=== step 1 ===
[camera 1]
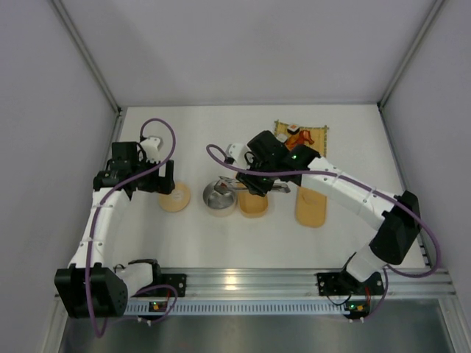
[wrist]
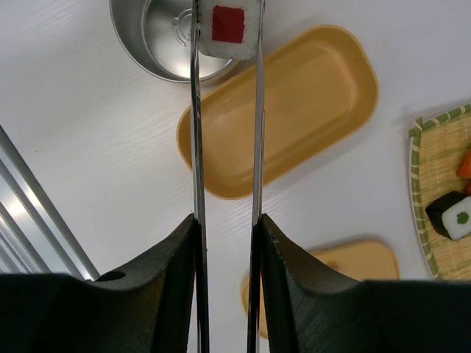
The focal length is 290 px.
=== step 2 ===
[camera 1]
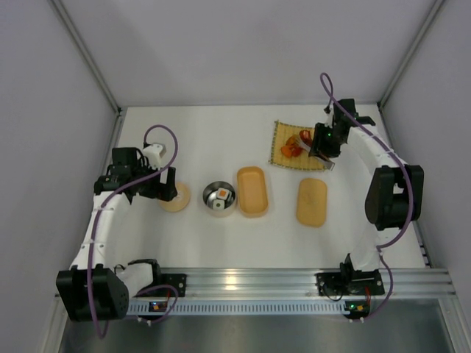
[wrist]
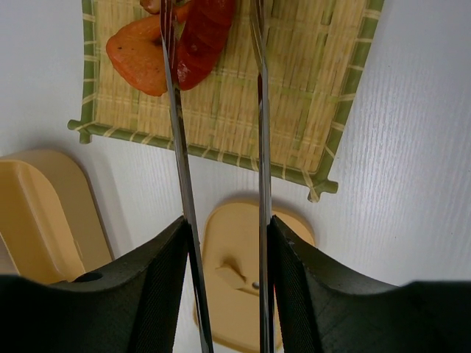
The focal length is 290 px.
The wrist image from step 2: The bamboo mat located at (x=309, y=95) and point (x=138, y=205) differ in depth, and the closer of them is the bamboo mat located at (x=309, y=95).
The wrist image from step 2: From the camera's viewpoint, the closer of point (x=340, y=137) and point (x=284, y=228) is point (x=284, y=228).
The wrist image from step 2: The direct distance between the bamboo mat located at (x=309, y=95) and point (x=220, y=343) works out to 28.5 centimetres.
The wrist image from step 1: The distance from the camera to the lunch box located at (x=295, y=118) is 30.1 centimetres.
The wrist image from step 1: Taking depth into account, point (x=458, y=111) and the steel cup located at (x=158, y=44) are 31.0 centimetres apart.
